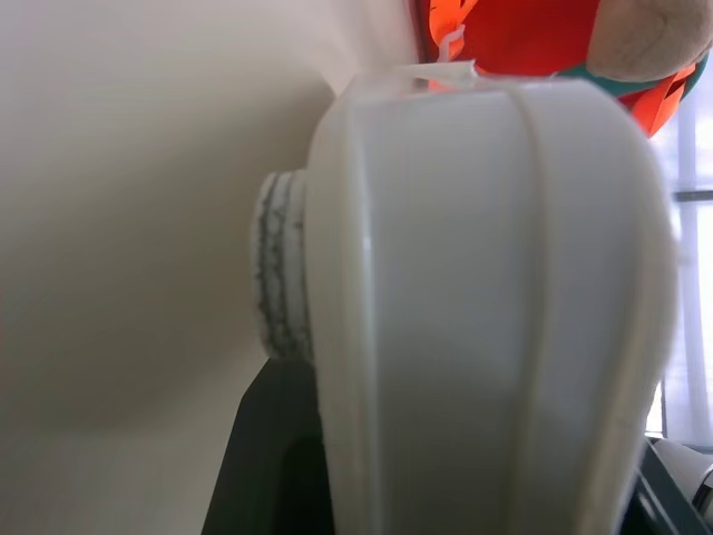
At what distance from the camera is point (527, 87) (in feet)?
0.20

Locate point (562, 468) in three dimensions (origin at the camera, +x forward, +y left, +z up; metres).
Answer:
(0.057, -0.027, -0.026)

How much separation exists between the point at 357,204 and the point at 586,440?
0.04 m

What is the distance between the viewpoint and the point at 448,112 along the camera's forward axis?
0.194 ft

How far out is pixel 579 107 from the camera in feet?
0.18

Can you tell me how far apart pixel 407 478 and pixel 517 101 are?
0.05m

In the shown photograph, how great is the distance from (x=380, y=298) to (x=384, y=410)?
0.048ft

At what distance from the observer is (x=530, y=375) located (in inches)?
2.15

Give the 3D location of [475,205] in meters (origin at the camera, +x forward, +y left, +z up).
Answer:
(0.054, -0.015, 0.008)

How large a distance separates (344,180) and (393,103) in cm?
1.5

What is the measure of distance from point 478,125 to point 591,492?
0.05 meters

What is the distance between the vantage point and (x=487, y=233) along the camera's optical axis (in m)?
0.05

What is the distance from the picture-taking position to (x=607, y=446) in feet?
0.18

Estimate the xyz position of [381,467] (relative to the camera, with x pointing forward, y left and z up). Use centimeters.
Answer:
(5.7, -0.3, -2.6)

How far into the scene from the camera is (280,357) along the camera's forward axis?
2.45 inches

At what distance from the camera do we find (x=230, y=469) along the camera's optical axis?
0.06 metres

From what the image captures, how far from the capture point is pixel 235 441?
64 mm
